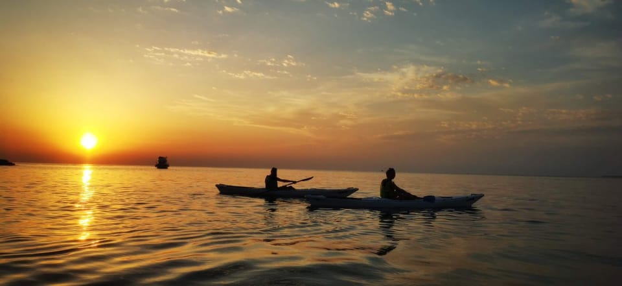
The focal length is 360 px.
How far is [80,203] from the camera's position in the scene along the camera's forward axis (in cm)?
2183

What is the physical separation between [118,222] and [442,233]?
1301 centimetres

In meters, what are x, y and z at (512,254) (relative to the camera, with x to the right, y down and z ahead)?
(6.02, 3.33, 10.62)

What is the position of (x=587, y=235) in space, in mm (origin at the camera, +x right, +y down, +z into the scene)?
(11636, 3874, 14977)

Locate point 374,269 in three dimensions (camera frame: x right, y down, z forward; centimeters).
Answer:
(146, 288, 811)

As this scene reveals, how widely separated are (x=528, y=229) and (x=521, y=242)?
3.82 metres

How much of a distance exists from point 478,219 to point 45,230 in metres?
19.0

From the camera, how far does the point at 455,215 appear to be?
1970 centimetres

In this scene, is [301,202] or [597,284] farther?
[301,202]

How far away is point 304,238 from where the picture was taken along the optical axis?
1176 centimetres

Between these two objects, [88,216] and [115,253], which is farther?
[88,216]

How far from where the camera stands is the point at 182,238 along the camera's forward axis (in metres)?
11.3

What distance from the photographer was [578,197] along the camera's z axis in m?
39.2

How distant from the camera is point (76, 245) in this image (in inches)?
384

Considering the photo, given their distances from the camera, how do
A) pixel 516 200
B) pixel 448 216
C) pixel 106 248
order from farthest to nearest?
pixel 516 200
pixel 448 216
pixel 106 248

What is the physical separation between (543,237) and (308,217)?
392 inches

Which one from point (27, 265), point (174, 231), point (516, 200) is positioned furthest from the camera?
point (516, 200)

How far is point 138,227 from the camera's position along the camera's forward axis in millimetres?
13172

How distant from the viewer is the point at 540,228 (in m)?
16.2

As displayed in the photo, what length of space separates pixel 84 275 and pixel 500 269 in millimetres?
9286

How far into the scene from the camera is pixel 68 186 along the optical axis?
1519 inches

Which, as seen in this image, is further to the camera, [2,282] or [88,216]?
[88,216]

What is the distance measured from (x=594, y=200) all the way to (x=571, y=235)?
91.5 feet
